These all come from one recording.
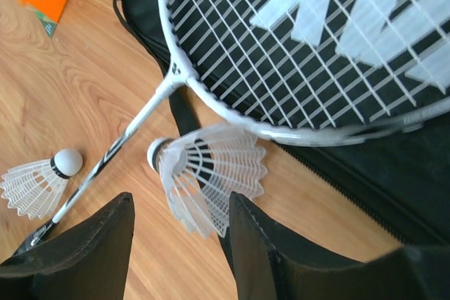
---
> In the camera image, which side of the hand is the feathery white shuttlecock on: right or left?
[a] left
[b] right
a
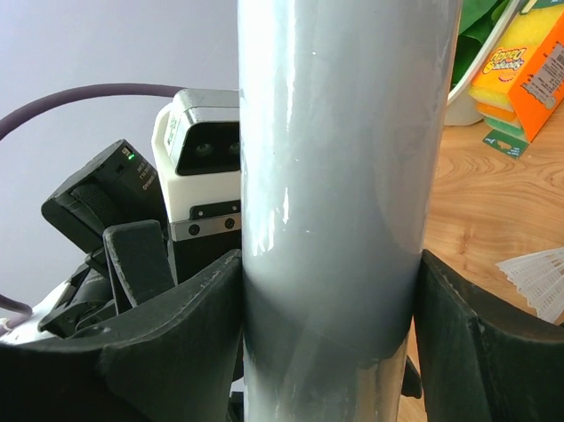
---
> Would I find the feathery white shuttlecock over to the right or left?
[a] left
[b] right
b
